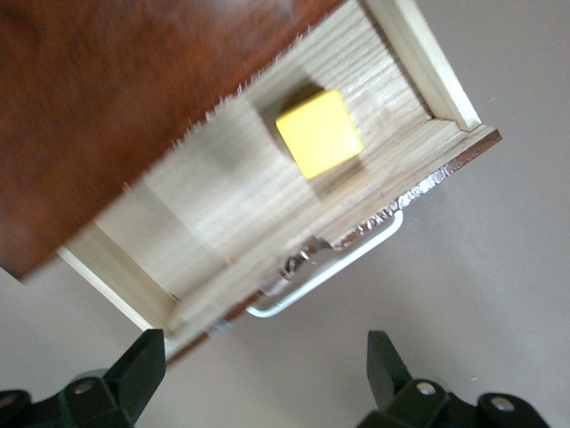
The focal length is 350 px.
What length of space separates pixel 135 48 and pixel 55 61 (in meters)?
0.048

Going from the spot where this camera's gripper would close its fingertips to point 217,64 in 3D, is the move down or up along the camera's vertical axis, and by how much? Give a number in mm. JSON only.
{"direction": "up", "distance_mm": 151}

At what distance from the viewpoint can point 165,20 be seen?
0.627 feet

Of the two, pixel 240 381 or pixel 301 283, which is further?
pixel 240 381

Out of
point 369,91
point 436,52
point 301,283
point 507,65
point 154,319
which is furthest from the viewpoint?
point 507,65

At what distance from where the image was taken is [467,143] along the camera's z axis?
0.763 ft

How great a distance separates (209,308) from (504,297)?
0.413 meters

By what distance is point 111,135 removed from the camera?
8.30 inches

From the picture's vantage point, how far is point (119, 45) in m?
0.195

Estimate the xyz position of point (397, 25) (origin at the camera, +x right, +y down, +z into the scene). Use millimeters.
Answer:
(78, -137, 243)

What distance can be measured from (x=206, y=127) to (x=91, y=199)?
10.9 centimetres

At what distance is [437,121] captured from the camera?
0.903 ft

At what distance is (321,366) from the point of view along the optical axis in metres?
0.514

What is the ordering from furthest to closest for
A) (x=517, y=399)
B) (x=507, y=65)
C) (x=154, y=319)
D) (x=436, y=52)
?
(x=507, y=65) > (x=154, y=319) > (x=436, y=52) > (x=517, y=399)

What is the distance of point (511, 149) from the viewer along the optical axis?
0.416 m

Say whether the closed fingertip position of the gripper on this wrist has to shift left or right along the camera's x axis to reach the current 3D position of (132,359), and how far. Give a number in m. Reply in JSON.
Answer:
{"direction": "left", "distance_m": 0.045}

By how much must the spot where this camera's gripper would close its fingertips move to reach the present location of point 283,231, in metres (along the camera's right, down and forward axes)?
(0.007, -0.050, 0.148)

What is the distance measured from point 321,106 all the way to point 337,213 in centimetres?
8.5

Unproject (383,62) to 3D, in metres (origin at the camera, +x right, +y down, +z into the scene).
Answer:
(0.077, -0.125, 0.278)

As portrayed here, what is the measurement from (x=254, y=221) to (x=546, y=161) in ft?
1.214

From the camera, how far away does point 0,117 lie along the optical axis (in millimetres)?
207

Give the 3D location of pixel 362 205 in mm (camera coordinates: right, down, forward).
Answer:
(58, -9, 265)

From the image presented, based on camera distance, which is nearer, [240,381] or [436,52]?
[436,52]

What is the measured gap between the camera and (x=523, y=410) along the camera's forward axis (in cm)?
9.3

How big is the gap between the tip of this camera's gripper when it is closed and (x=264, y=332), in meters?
0.348

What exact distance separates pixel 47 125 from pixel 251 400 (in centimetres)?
48.0

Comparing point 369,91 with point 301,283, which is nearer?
point 369,91
